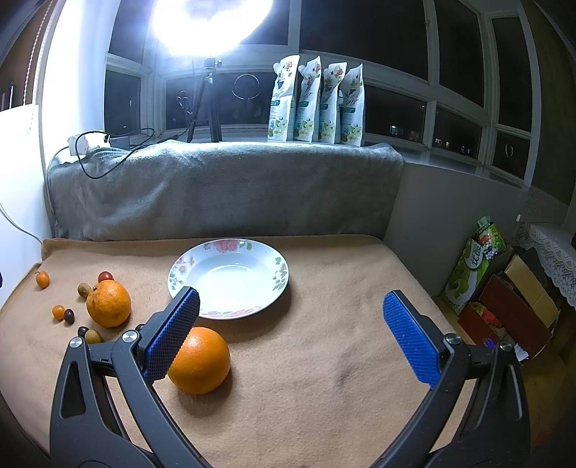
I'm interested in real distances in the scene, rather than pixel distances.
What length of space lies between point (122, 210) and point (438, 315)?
1.903ft

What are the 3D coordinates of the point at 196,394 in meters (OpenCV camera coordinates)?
(-0.096, 0.172, 0.166)

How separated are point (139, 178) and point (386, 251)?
49.7 centimetres

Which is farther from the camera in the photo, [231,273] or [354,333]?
[231,273]

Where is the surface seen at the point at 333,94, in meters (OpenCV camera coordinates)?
(0.108, -0.326, 0.466)

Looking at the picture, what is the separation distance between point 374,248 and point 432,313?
186 millimetres

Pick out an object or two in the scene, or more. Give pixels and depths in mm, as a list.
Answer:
- smooth round orange [199, 361]: 159 mm
- grey towel-draped ledge [223, 187]: 364 mm

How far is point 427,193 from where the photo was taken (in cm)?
43.3

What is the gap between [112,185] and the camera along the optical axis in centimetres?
32.1

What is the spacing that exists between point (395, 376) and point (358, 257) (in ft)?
0.776

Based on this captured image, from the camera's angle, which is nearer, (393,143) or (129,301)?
(129,301)

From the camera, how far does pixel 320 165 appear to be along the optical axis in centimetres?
37.6

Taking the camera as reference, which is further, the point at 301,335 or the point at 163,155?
the point at 163,155

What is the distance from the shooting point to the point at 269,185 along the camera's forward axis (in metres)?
0.380

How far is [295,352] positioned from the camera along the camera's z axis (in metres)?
0.230

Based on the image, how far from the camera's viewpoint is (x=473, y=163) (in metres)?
1.245

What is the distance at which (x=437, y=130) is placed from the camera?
1.112m

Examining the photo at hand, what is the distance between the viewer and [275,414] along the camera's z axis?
156 mm
